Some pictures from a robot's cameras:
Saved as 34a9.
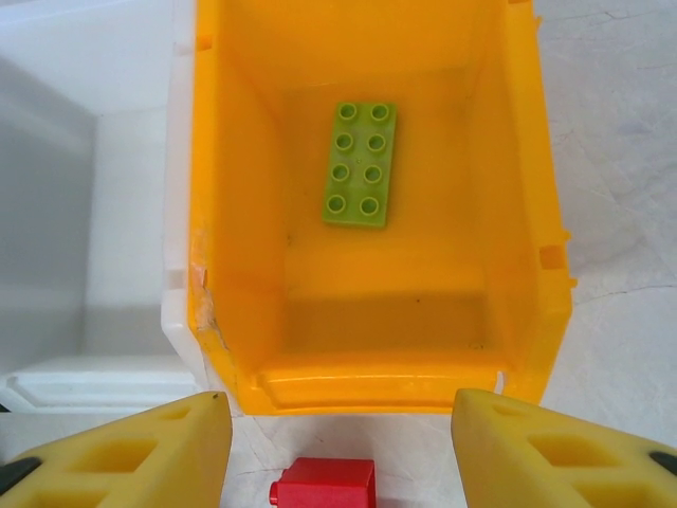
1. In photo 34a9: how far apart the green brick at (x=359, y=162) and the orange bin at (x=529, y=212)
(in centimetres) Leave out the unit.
9.8
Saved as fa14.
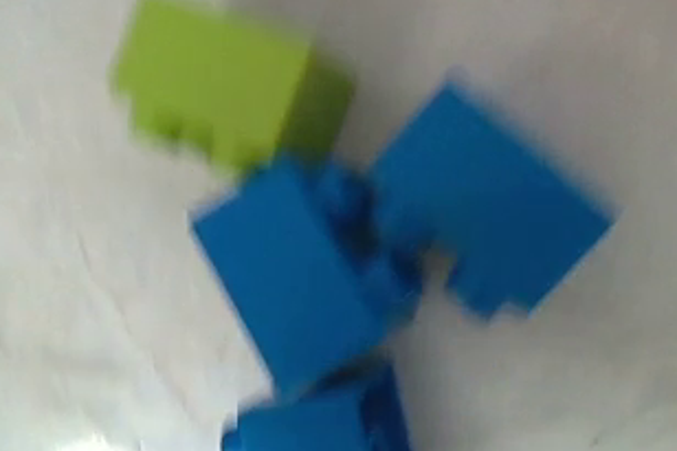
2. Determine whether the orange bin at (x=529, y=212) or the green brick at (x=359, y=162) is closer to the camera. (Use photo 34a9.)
orange bin
